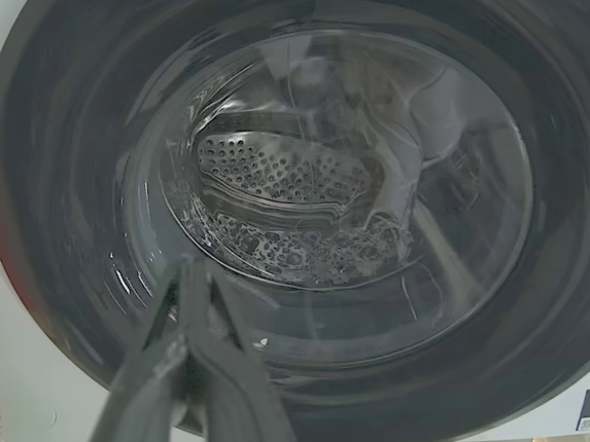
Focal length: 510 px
Question: How far back from the lens is the spot at pixel (16, 306)?
Answer: Maybe 15.7 in.

Question: Could you work out the distance between the spot at pixel (541, 424) and the spot at pixel (400, 424)?
Answer: 4.9 in

Question: How far into the scene is the spot at pixel (119, 309), counting from the camera?
Answer: About 15.6 in.

Question: What is the distance between the spot at pixel (28, 259) and the spot at pixel (119, 309), measured point to point?
Answer: Best guess: 3.4 in.

Question: The spot at pixel (16, 306) from the spot at pixel (25, 388), distance?
Answer: Estimated: 5.1 in.

Question: Which one is less deep in the scene, the spot at pixel (400, 424) or the spot at pixel (28, 259)?
Answer: The spot at pixel (28, 259), it seems.

